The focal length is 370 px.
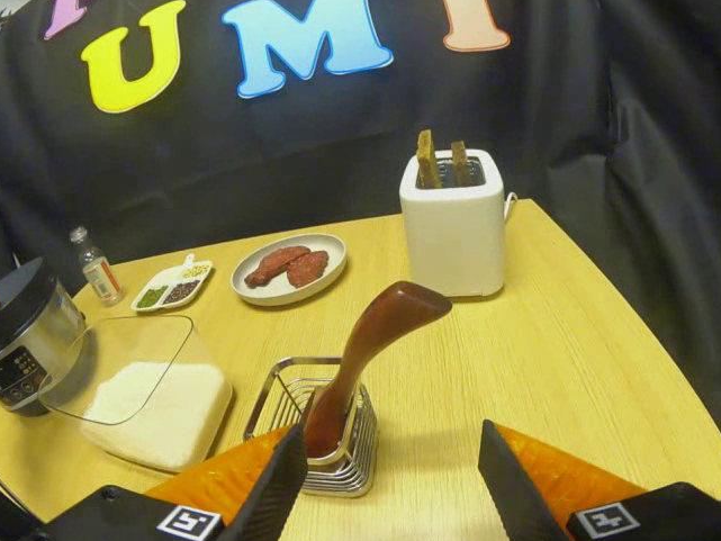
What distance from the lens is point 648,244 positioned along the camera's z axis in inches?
23.93

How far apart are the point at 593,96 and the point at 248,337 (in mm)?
935

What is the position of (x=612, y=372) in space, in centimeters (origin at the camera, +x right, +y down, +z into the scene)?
(25.1, 11.6, 28.6)

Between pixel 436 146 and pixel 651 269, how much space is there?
1.959 feet

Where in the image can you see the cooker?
(19, 354)

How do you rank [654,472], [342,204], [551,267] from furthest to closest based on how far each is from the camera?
[342,204] > [551,267] > [654,472]

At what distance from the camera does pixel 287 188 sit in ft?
2.769

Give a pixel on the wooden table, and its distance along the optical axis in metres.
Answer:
(569, 376), 0.301 metres

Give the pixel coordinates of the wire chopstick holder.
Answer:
[360,458]

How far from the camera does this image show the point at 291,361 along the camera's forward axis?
29.7cm

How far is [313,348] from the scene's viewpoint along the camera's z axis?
43.5cm

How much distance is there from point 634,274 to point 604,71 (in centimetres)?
57.6

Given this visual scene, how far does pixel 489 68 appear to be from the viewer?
27.51 inches

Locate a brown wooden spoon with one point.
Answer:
[368, 348]

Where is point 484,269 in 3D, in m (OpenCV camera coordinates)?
(0.151, -0.002, 0.426)

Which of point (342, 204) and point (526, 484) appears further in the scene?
point (342, 204)

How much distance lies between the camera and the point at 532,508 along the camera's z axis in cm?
7.3

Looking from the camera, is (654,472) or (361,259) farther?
(361,259)

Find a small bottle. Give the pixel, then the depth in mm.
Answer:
(97, 266), 609 mm

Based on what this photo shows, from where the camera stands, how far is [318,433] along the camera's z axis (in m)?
0.223

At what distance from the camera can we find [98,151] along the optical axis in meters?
0.740

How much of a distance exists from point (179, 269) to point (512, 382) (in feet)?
2.233
